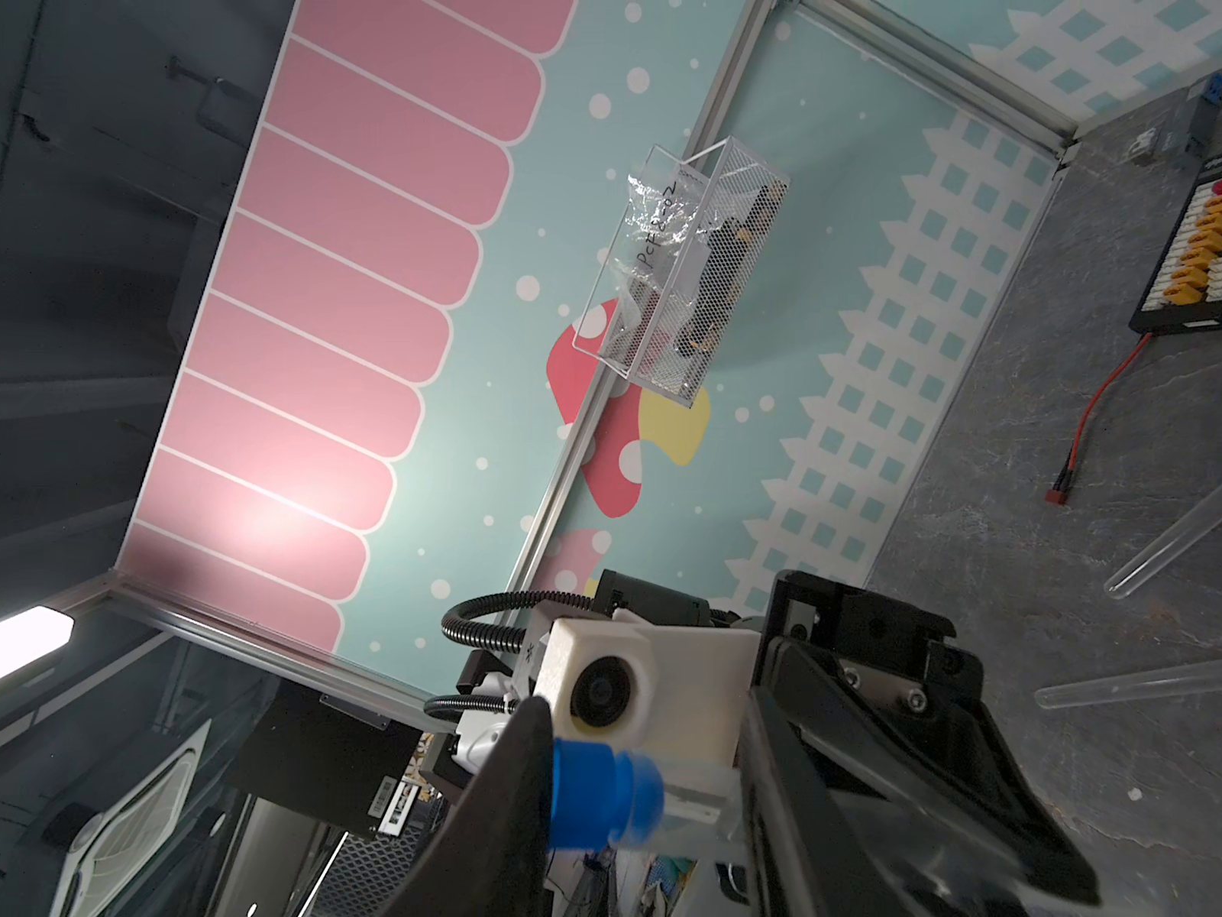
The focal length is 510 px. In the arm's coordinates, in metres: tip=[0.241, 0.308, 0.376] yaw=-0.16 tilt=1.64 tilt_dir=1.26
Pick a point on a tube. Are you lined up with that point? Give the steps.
Tube: at (1191, 676)
Spot straight below the gripper: (1002, 876)
Offset right in the picture ≈ 0.005 m
Offset up in the picture ≈ 0.195 m
Picture right, in the arm's axes = (cos(yaw), sin(yaw)) = (cos(-0.16), sin(-0.16)) = (0.987, -0.159)
Picture up, in the arm's axes = (-sin(yaw), cos(yaw)) = (0.159, 0.987)
Move = offset right × picture right + offset up × picture up = 0.005 × (0.987, -0.159) + 0.195 × (0.159, 0.987) = (0.036, 0.192) m
Goal = tip + move = (0.241, 0.308) + (0.036, 0.192) = (0.277, 0.500) m
Distance to move = √(0.036² + 0.192²) = 0.195 m
Lined up (within 0.02 m)? 0.195 ≥ 0.02, so no
